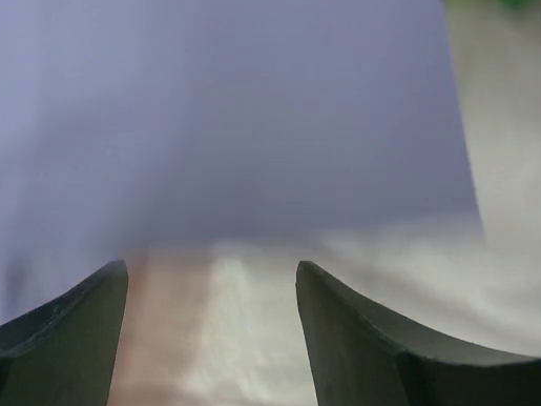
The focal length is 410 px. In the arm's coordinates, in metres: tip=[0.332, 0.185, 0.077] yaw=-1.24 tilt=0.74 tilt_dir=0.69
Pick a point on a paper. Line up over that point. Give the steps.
Paper: at (88, 108)
Where the gripper would land: (249, 234)
Offset right in the image ≈ -0.089 m
Offset up in the image ≈ 0.063 m
Image right, in the arm's axes = (cos(yaw), sin(yaw)) = (cos(-1.24), sin(-1.24)) = (0.325, -0.946)
Image up, in the arm's axes = (-sin(yaw), cos(yaw)) = (0.946, 0.325)
Move = offset right × image right + offset up × image up = -0.089 × (0.325, -0.946) + 0.063 × (0.946, 0.325) = (0.031, 0.105) m
New position = tip + move = (0.332, 0.185) + (0.031, 0.105) = (0.363, 0.290) m
Length of the move = √(0.031² + 0.105²) = 0.109 m
Lined up already (within 0.02 m)? 0.109 ≥ 0.02, so no
